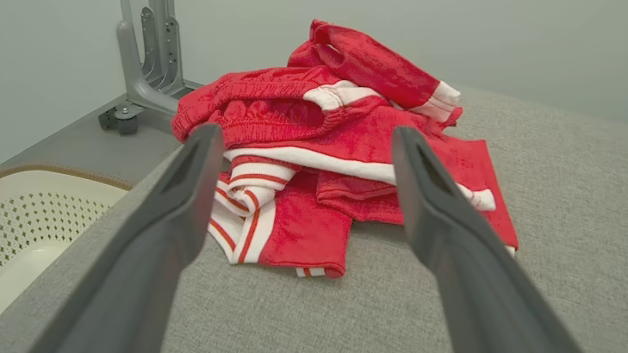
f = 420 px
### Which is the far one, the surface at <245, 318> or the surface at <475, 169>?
The surface at <475, 169>.

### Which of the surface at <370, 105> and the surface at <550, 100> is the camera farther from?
The surface at <550, 100>.

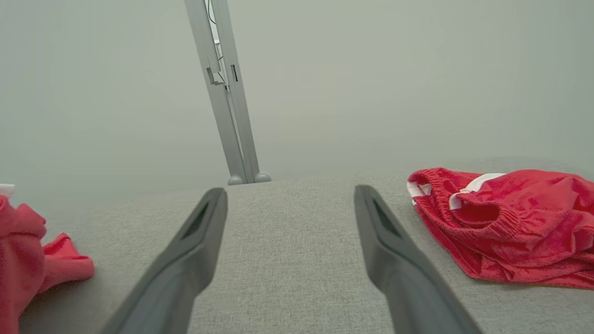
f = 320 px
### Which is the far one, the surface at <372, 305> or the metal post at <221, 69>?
The metal post at <221, 69>.

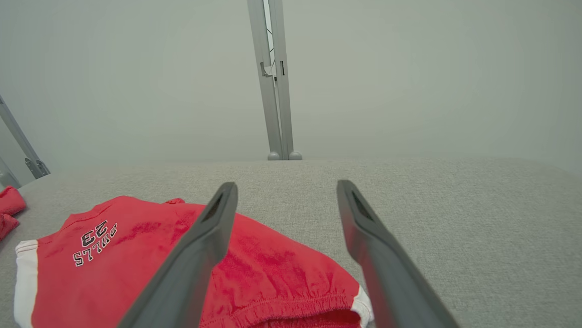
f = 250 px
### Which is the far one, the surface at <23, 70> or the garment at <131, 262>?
The surface at <23, 70>.

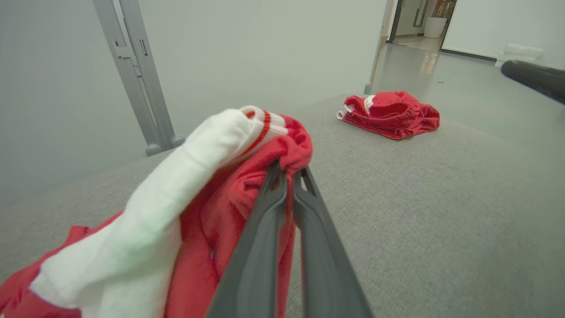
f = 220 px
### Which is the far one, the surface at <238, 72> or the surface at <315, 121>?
The surface at <238, 72>.

